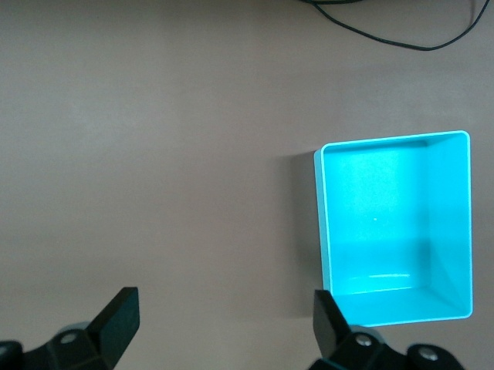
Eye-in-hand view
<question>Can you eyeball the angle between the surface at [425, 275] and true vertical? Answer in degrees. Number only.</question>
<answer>89</answer>
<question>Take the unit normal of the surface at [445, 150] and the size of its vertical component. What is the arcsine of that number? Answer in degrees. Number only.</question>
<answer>3</answer>
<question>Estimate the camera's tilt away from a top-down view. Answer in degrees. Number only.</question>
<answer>6</answer>
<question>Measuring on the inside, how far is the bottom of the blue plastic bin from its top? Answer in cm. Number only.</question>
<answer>9.4</answer>
